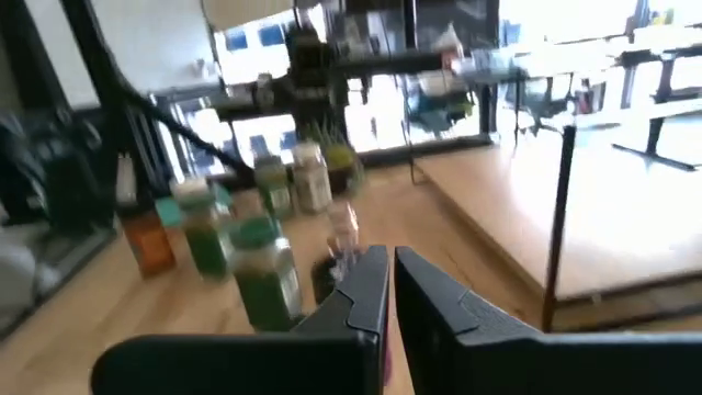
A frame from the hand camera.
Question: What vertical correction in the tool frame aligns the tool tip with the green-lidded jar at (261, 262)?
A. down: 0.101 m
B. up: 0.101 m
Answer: A

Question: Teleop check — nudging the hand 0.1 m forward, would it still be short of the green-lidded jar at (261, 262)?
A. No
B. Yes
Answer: B

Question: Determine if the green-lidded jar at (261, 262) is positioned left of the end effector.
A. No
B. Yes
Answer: B

